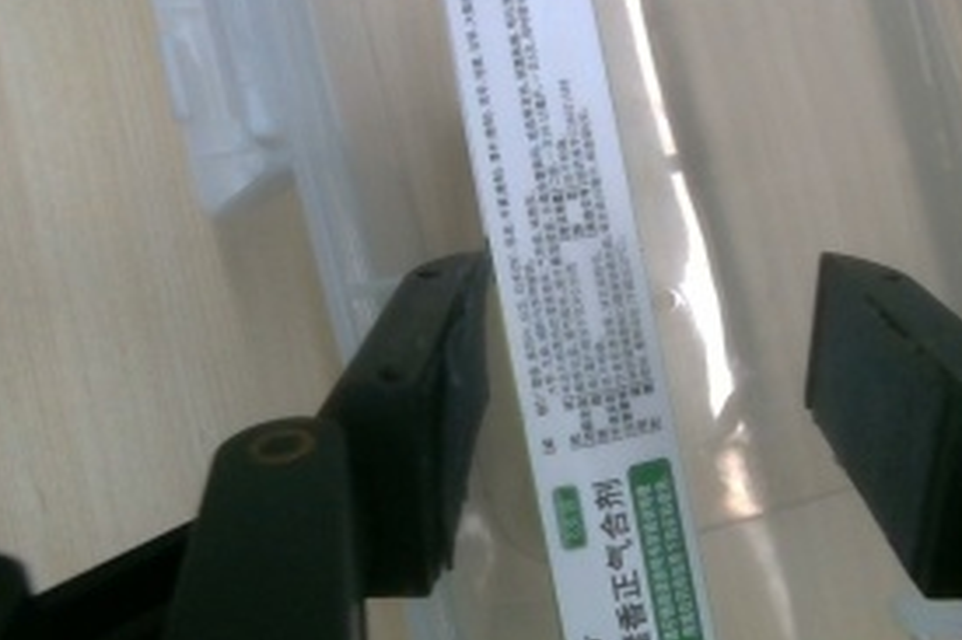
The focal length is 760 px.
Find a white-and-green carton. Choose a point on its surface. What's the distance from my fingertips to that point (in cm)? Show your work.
Where the fingertips would meet: at (639, 302), depth ≈ 11.2 cm
White-and-green carton: at (582, 313), depth ≈ 14.1 cm
Forward = object depth − fingertip depth = 14.1 − 11.2 = 2.9 cm
Right of the fingertips ≈ -0.8 cm
Down from the fingertips ≈ 0.4 cm
Distance = √(forward² + right² + down²) = √(2.9² + (-0.8)² + 0.4²) = 3.0 cm
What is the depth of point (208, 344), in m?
0.231
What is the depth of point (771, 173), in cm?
24.8
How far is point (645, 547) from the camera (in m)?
0.139
